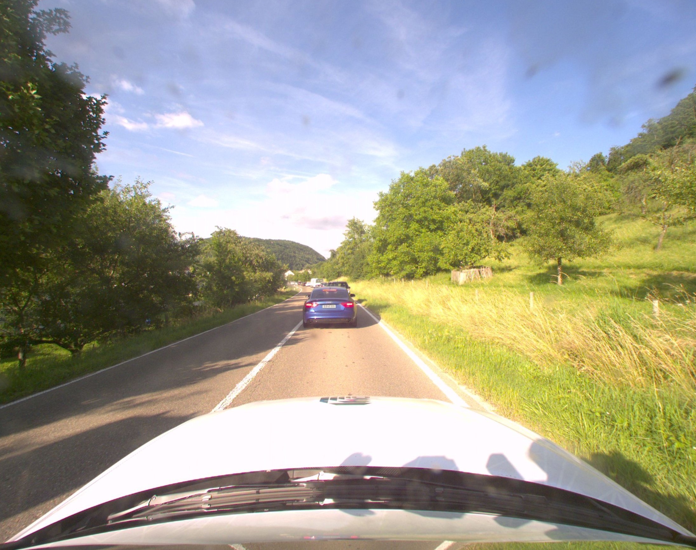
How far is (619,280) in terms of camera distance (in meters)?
14.1

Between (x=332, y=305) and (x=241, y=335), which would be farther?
(x=332, y=305)

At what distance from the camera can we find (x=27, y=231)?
481cm

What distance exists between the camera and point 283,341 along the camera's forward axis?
25.6 ft

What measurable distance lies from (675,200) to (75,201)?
12653mm

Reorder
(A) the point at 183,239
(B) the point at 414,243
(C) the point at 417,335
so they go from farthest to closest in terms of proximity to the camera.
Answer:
(B) the point at 414,243 → (A) the point at 183,239 → (C) the point at 417,335

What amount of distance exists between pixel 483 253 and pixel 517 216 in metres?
24.7

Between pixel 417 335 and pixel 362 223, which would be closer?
pixel 417 335

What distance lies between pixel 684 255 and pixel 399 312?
1394 cm

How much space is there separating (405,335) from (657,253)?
1745cm

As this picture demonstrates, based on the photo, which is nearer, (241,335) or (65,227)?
(65,227)

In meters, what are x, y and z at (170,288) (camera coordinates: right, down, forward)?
(-6.47, 0.49, 11.01)

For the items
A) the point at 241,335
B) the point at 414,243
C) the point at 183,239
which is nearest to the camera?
the point at 241,335

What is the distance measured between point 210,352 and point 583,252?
52.9 ft

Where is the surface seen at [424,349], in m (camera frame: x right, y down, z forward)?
(1.67, 1.61, 6.77)

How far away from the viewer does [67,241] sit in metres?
5.85

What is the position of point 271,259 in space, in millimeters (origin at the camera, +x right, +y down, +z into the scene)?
(-8169, -1648, 32435)

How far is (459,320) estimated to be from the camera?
9023 mm

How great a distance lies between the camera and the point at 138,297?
12.1m

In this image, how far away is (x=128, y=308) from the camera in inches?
391

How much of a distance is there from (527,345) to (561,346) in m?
0.57

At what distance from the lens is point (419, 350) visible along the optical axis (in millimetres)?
6727

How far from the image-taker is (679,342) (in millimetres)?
4025
